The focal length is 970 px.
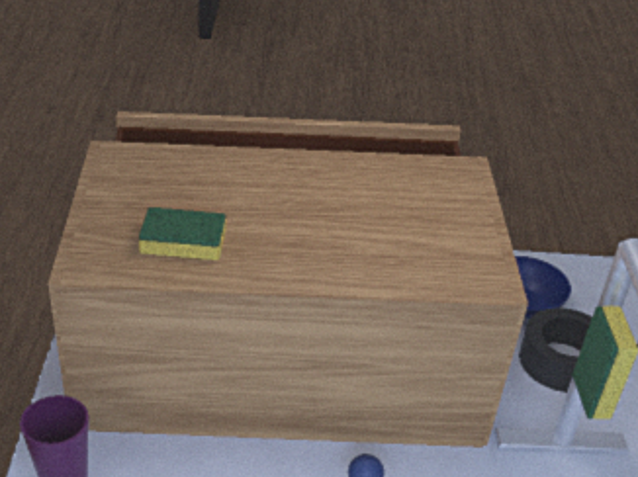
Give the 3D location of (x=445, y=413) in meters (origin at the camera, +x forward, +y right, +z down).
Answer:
(1.157, 0.151, 0.210)

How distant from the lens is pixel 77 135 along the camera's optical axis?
9.357ft

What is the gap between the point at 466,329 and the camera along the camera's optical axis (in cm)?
107.6

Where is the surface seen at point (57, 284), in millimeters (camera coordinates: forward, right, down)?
(1029, -282, 49)

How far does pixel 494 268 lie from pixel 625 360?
0.182m

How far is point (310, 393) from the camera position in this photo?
3.716ft

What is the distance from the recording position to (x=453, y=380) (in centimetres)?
112.3

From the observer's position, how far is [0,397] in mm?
2000

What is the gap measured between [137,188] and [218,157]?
0.122 metres

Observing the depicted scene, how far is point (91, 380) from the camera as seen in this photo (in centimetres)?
111.2

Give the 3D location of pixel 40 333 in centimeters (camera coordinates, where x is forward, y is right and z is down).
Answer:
(216.7, -63.6, 21.6)

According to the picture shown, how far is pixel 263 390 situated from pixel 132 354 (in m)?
0.159

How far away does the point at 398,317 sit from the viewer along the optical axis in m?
1.063

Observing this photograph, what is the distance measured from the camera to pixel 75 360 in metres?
1.093

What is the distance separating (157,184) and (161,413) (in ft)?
0.922

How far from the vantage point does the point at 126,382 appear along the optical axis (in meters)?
1.115
